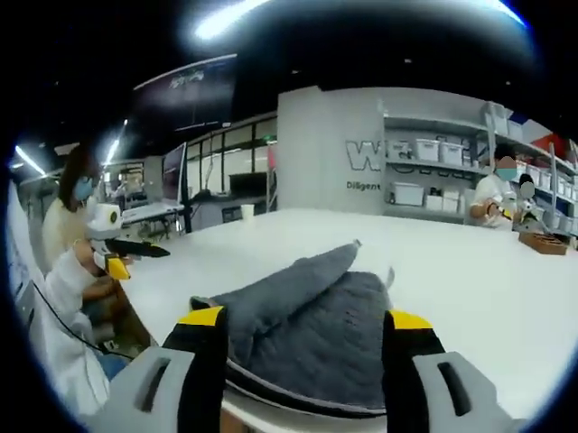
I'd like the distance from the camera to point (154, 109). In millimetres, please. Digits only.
564

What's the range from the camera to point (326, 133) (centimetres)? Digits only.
289

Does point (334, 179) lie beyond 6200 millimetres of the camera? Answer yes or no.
No.

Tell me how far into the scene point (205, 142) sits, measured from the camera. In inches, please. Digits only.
189

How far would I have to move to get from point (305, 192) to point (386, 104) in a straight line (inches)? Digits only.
82

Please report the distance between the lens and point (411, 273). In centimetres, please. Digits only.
38

